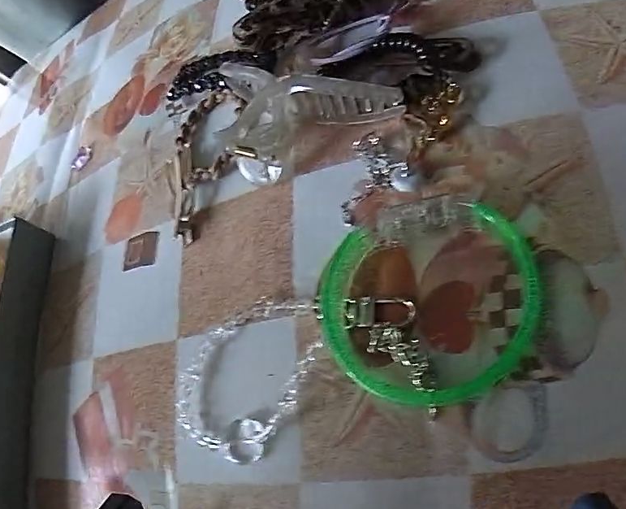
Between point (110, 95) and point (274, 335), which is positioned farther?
point (110, 95)

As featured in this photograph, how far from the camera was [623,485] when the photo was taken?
0.401 feet

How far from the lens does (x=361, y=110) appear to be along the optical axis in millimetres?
220

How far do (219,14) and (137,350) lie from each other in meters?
0.24

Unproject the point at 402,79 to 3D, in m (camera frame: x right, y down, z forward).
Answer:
(0.037, -0.079, 0.211)

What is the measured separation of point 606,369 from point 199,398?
0.539 ft

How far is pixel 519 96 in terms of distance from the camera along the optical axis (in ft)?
0.63

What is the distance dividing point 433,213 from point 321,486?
0.11 m

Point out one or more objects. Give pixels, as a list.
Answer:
- clear bead bracelet (185, 388)
- green bangle (533, 290)

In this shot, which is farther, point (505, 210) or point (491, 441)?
point (505, 210)

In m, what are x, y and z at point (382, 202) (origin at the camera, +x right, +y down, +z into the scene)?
(0.028, -0.022, 0.202)

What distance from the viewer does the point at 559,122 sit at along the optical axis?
0.18 meters

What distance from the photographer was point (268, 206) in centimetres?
23.0

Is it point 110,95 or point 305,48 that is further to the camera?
point 110,95

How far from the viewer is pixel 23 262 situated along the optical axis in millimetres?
290

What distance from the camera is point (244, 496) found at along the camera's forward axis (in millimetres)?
182

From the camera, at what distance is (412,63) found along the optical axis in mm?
210

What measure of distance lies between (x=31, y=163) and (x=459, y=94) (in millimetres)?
361
